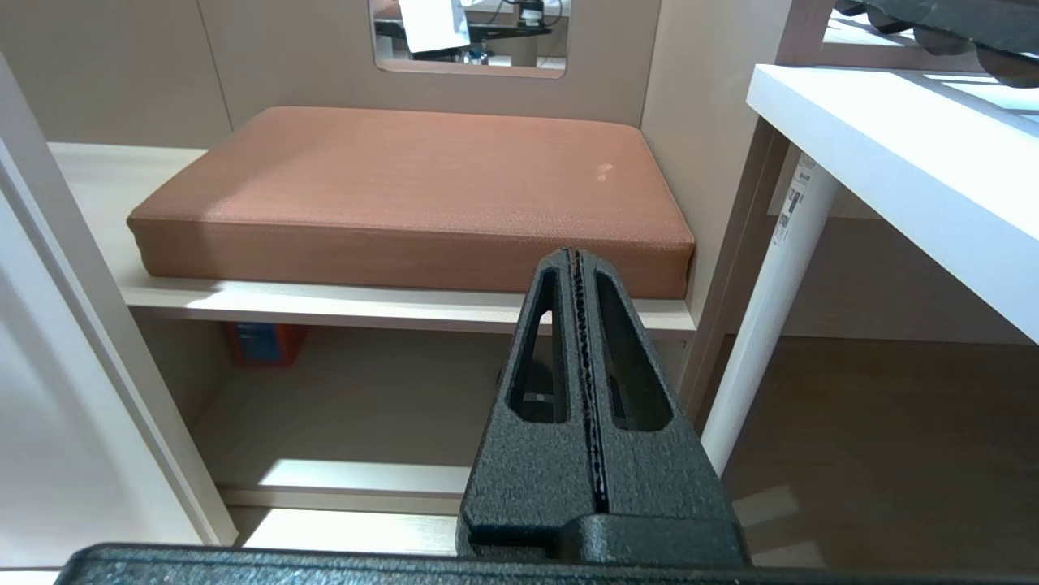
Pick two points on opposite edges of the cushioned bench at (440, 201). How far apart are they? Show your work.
Real span ~ 64.4 cm
Opposite edges: (158, 188), (680, 212)
Span in the image = sqrt((680 - 158)**2 + (212 - 188)**2) = 523 px
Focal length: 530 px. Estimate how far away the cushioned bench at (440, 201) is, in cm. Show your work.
Depth = focal length * real span / span in the image = 530 * 64.4 / 523 = 65.3 cm
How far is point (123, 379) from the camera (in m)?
0.552
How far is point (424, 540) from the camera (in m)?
0.800
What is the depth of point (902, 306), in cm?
125.0
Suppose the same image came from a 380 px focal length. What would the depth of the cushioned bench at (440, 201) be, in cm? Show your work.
Depth = focal length * real span / span in the image = 380 * 64.4 / 523 = 46.8 cm
